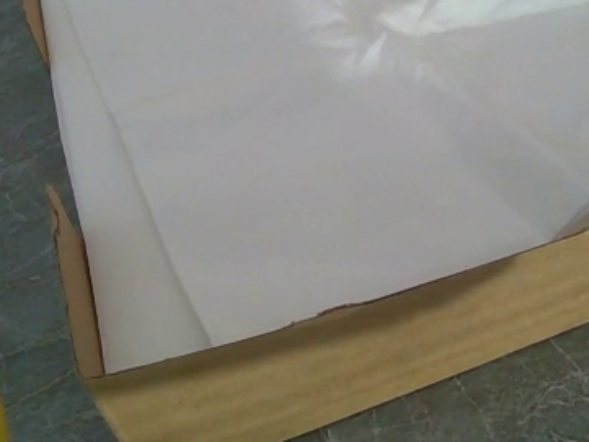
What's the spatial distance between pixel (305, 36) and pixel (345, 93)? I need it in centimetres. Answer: 3.4 centimetres
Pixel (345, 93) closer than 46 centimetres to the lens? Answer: yep
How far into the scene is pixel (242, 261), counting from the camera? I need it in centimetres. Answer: 16.5 centimetres
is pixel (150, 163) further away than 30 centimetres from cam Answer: nope
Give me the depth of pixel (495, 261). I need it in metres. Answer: 0.138 metres
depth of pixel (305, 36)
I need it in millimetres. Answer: 222 millimetres
